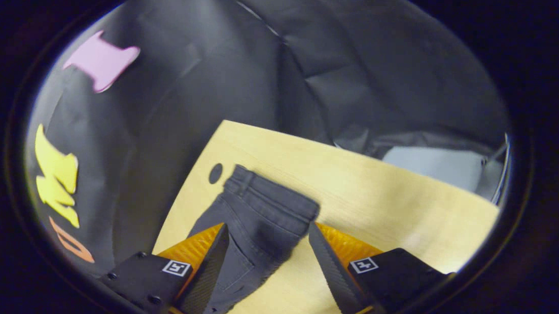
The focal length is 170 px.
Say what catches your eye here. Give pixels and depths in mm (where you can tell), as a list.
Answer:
- dark grey jeans (255, 217)
- light wooden table (372, 201): 129 mm

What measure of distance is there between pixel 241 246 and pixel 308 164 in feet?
0.467

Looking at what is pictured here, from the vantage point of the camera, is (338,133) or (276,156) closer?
(276,156)

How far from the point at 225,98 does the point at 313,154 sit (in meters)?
0.359

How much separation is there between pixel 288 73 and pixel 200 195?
0.544 metres

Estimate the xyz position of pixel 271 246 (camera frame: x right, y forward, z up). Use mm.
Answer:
(-7, 150, -110)

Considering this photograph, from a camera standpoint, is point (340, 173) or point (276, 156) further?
point (276, 156)

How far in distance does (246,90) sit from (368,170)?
0.435m

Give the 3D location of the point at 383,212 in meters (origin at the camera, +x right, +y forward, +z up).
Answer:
(0.095, 0.116, -0.056)

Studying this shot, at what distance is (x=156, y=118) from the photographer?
31.1 centimetres

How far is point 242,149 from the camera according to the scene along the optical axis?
0.303m

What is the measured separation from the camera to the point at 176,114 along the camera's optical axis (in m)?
0.350

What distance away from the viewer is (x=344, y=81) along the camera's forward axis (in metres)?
0.576

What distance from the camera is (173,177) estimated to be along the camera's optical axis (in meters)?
0.395

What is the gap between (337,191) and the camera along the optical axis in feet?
0.513

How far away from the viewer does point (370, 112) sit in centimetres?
66.2

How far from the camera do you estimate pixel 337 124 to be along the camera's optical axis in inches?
30.37

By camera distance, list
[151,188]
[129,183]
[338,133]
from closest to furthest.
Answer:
1. [129,183]
2. [151,188]
3. [338,133]
